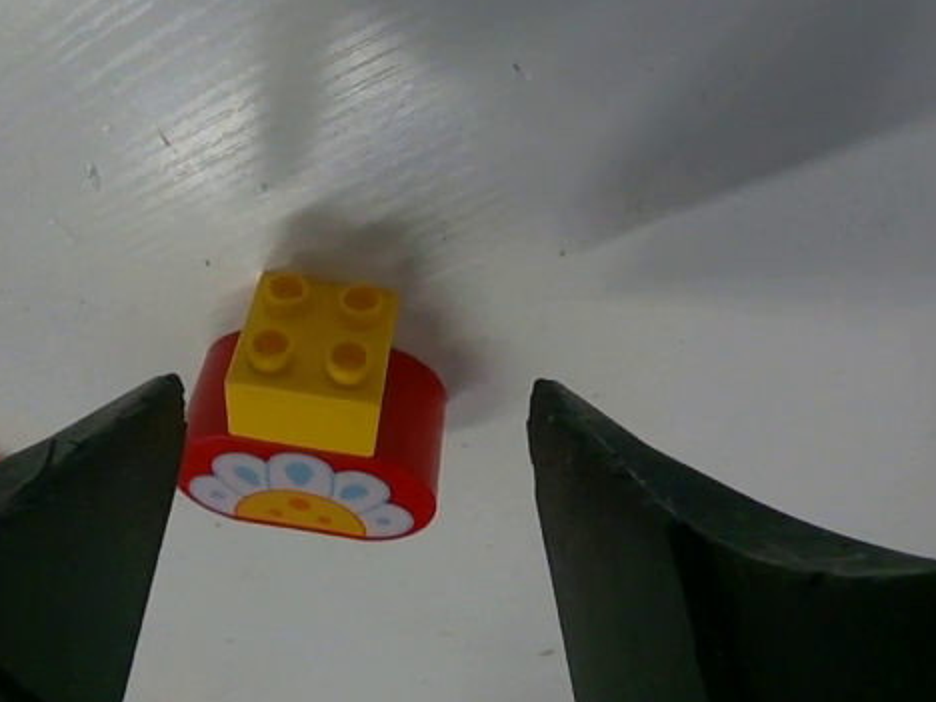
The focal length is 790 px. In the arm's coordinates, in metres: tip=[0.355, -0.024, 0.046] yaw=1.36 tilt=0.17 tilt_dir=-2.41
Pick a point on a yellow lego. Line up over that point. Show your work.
Yellow lego: pixel (311, 363)
Spot straight below the gripper: (365, 342)
Offset right in the picture ≈ -0.011 m
Offset up in the picture ≈ -0.003 m
Picture right, in the arm's axes = (cos(yaw), sin(yaw)) = (cos(1.36), sin(1.36)) = (0.209, 0.978)
Picture up, in the arm's axes = (-sin(yaw), cos(yaw)) = (-0.978, 0.209)
Move = offset right × picture right + offset up × picture up = -0.011 × (0.209, 0.978) + (-0.003) × (-0.978, 0.209) = (0.001, -0.011) m
Goal = tip + move = (0.355, -0.024) + (0.001, -0.011) = (0.356, -0.035) m
Length of the move = √(0.001² + (-0.011)²) = 0.011 m
Lined up to begin with (within 0.02 m)? 0.011 < 0.02, so yes
